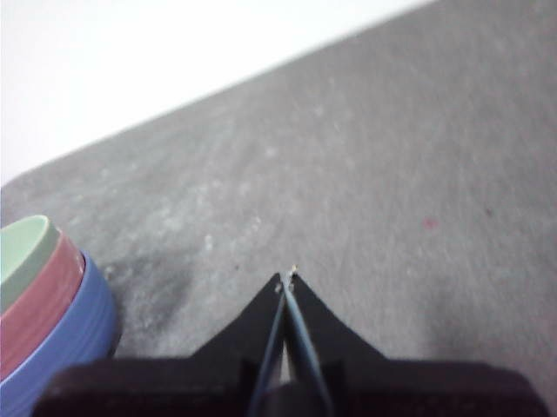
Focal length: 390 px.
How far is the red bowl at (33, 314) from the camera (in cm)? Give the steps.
True size ≈ 2.9 cm
Edges: (18, 297), (56, 324)
Size in the image = √((56 - 18)² + (324 - 297)²) = 47 px
Distance = focal length × true size / size in the image = 390 × 2.9 / 47 = 24.1 cm
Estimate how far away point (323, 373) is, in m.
0.072
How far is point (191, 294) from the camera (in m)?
0.333
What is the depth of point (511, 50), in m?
0.409
